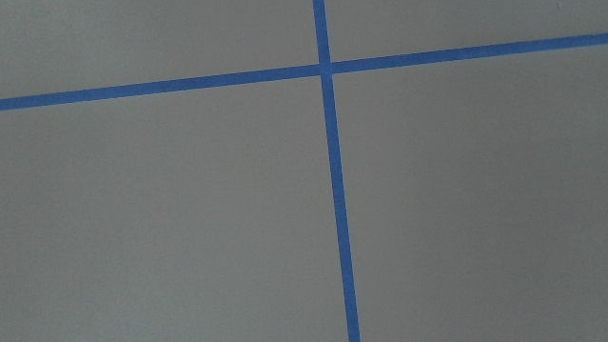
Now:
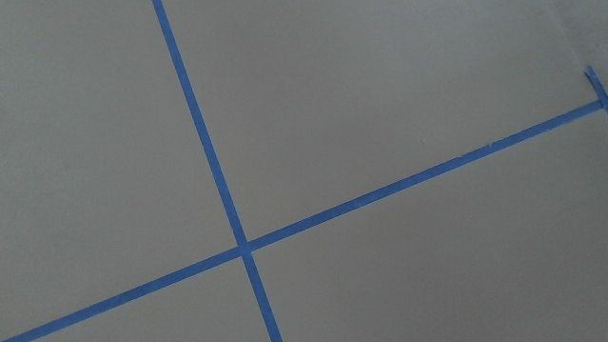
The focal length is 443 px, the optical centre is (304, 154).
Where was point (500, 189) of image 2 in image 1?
out of view
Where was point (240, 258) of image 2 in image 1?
[318, 77]
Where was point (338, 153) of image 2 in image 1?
out of view
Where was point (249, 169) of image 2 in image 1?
out of view
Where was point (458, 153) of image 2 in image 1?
[593, 30]
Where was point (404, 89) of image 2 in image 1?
out of view
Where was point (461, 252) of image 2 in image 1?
[557, 138]
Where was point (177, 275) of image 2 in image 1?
[247, 76]
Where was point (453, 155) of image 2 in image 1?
[587, 31]
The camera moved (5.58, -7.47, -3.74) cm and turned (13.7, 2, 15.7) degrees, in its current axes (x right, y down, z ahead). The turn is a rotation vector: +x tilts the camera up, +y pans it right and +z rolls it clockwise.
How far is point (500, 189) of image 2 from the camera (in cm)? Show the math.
In image 1: out of view, so can't triangulate
Depth ≈ 44.2 cm
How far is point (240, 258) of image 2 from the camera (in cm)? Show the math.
In image 1: (318, 77)
Lens distortion: small
With the camera's turn undone = (318, 77) rotated by (-13.7, -2, -15.7) degrees = (296, 184)
Parallax in y = 184 - 258 = -74 px
Pixels from centre = 184 - 154 = 30 px
Depth = (focal length · move down - pixels from centre · move ahead) / parallax = (443 · (-7.47) - 30 · (-3.74)) / (-74) = (-3309.21 - (-112.2)) / (-74) = -3197.01 / (-74) = 43.2 cm
